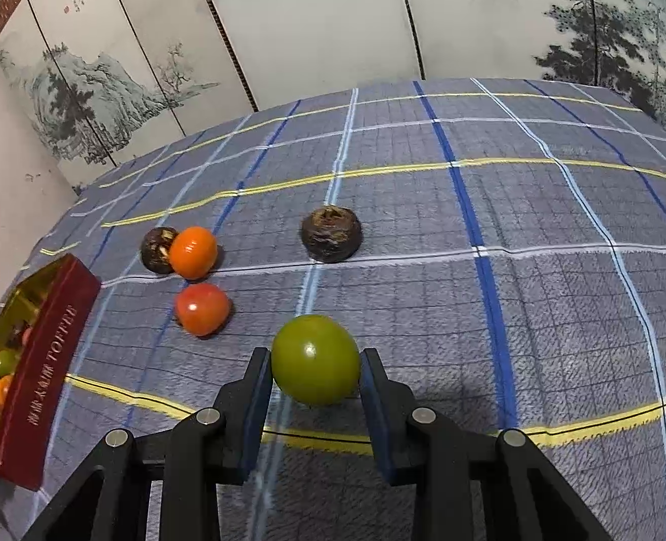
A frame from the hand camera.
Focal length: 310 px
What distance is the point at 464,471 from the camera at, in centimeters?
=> 5.4 cm from the camera.
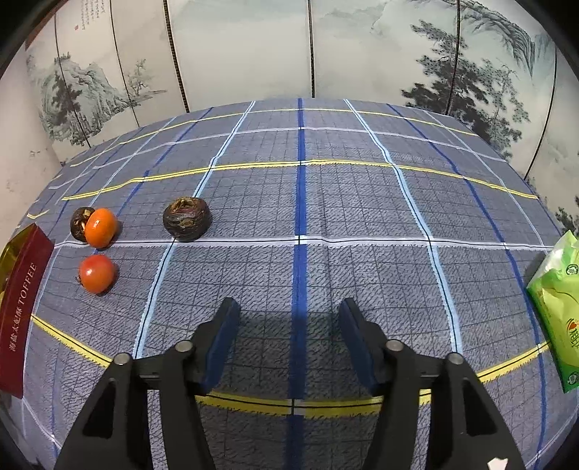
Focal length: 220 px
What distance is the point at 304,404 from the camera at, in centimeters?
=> 9.2 cm from the camera.
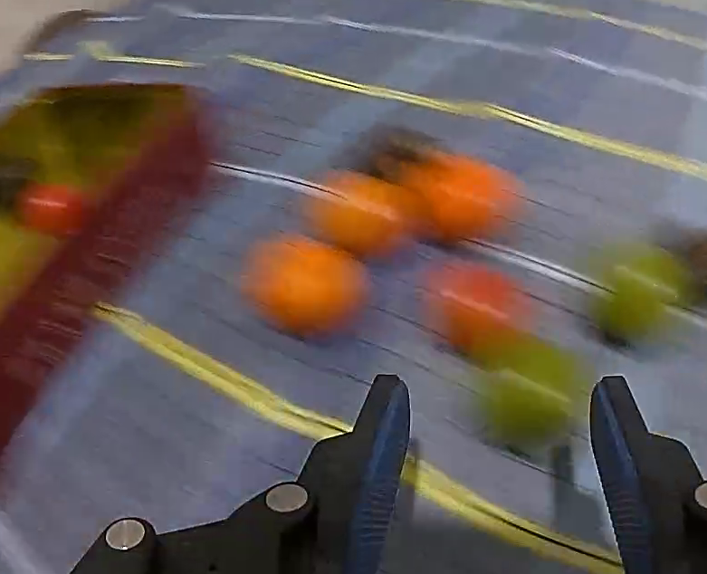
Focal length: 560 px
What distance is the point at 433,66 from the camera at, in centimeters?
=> 38.0 cm from the camera.
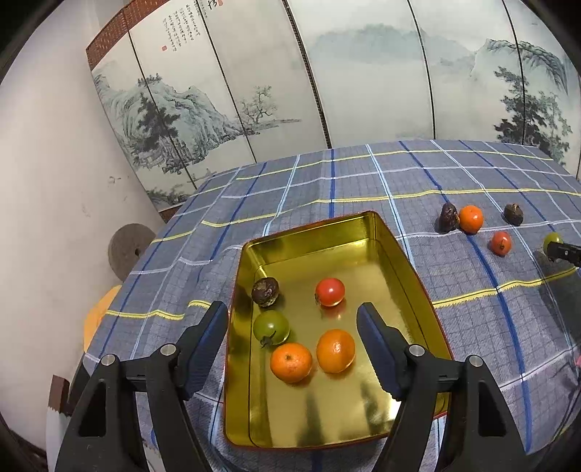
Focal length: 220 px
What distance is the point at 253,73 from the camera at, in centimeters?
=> 81.3 cm from the camera.
